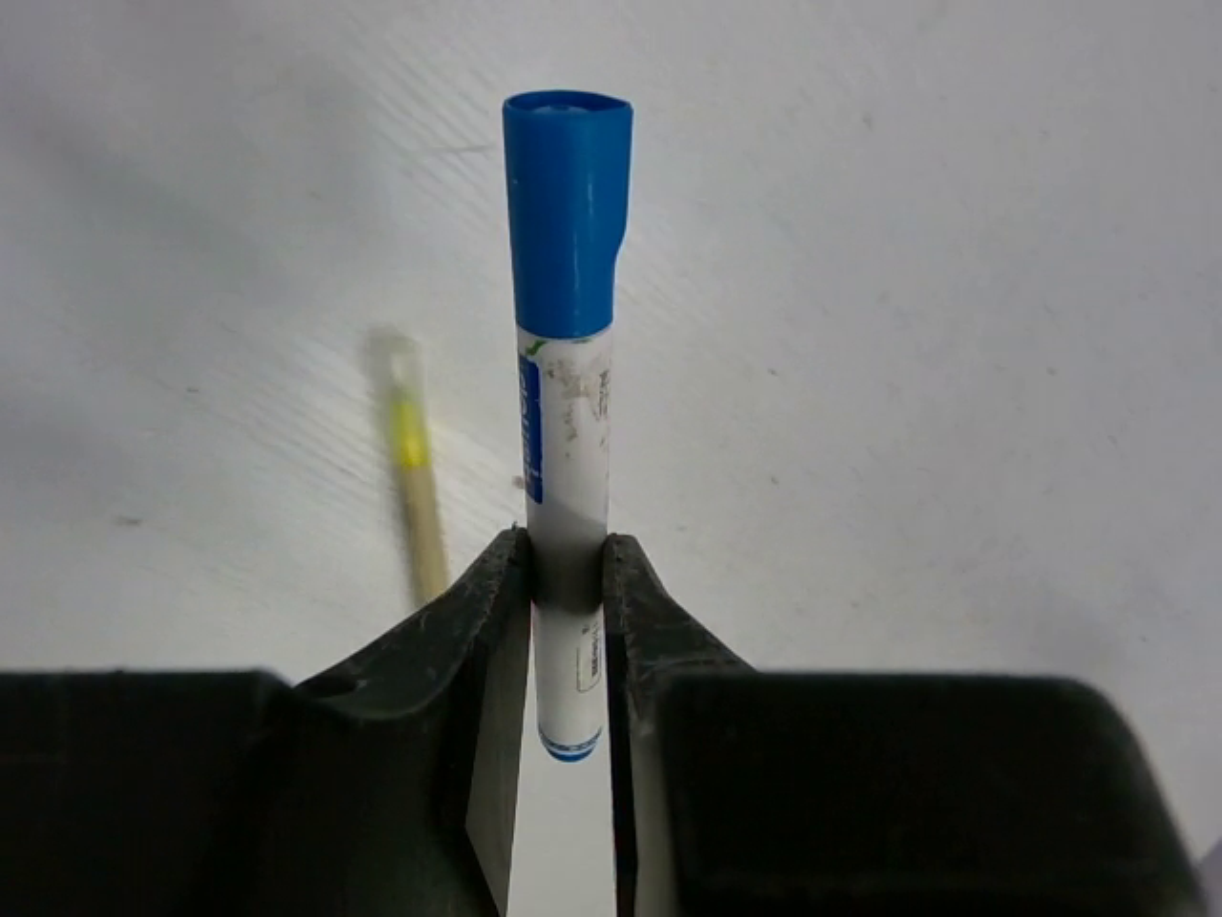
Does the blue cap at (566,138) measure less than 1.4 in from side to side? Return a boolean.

true

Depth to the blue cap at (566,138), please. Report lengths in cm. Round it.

The depth is 9 cm.

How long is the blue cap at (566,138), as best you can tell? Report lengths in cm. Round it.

I'd say 3 cm.

